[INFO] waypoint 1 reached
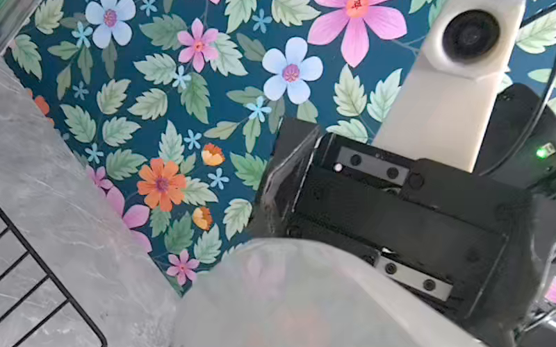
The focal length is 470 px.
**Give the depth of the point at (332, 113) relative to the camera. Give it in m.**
Approximately 0.763 m.

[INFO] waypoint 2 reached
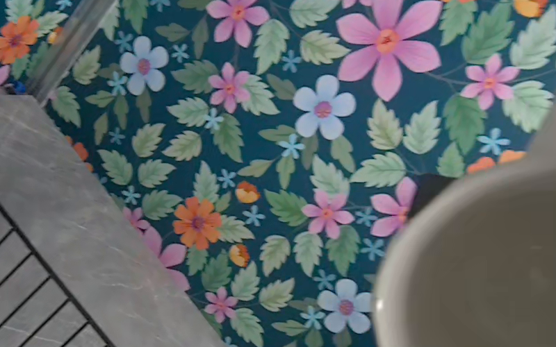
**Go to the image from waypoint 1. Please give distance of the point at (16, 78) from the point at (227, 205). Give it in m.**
Approximately 0.411 m.

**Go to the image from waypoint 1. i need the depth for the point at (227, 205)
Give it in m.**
Approximately 0.800 m.

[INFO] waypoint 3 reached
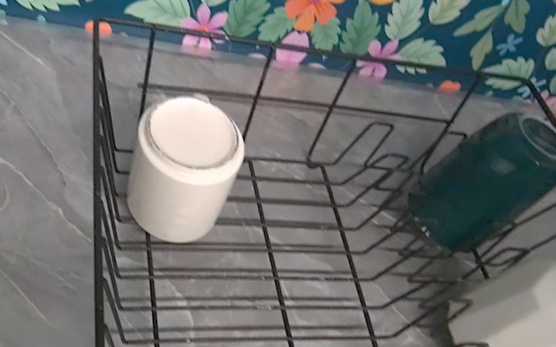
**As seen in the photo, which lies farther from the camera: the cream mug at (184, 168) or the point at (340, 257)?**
The point at (340, 257).

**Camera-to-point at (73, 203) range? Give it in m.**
Approximately 0.389 m.

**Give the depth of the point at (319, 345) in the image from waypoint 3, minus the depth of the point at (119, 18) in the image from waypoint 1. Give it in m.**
-0.366 m.

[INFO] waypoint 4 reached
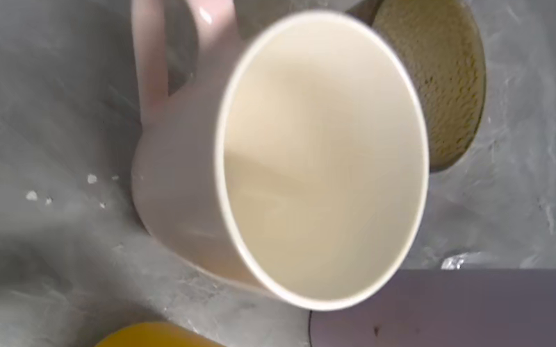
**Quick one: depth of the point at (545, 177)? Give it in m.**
Approximately 0.419 m.

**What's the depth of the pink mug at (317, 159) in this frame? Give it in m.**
Approximately 0.184 m.

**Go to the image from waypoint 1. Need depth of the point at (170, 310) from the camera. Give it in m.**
Approximately 0.709 m.

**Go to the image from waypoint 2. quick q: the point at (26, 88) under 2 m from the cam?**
Yes.

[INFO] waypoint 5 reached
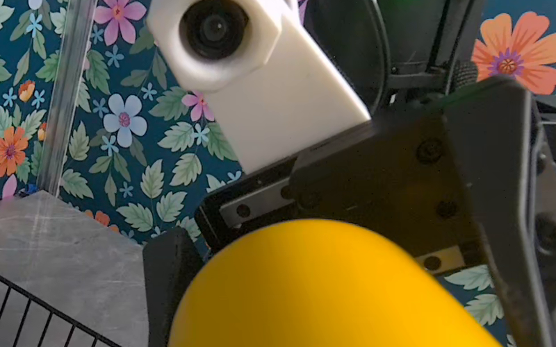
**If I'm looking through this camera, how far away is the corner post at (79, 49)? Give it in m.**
Approximately 0.797 m.

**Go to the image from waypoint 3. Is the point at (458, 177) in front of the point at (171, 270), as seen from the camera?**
No.

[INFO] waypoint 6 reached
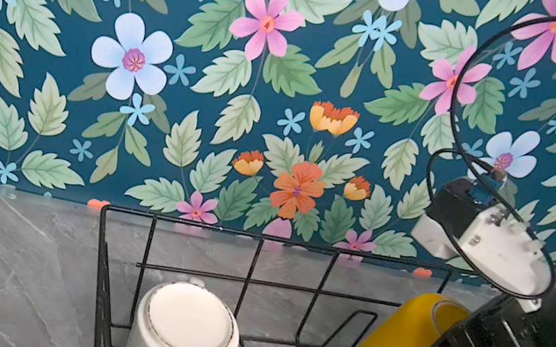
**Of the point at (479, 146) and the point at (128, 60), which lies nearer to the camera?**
The point at (128, 60).

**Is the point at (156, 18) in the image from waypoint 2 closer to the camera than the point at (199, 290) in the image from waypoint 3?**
No.

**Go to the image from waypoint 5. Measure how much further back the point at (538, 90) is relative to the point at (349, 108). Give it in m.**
Approximately 0.543 m.

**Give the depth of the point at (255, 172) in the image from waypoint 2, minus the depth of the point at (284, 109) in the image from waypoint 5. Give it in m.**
0.624 m.

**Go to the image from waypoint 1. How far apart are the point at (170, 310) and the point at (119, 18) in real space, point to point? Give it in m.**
Approximately 0.459 m.

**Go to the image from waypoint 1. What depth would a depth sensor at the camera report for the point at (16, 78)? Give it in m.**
Approximately 0.731 m.

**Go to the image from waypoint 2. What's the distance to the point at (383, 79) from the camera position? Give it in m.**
Approximately 0.751 m.

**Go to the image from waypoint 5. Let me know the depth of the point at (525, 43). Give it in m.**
Approximately 0.708 m.

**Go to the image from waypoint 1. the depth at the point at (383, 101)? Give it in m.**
Approximately 0.754 m.

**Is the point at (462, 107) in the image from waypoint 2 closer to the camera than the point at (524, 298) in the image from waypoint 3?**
No.

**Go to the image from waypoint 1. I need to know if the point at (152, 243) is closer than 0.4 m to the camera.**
No.

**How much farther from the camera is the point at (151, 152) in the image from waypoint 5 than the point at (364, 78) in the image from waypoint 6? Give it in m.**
0.241 m.

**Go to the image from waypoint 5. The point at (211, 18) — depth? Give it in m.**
Approximately 0.148 m.

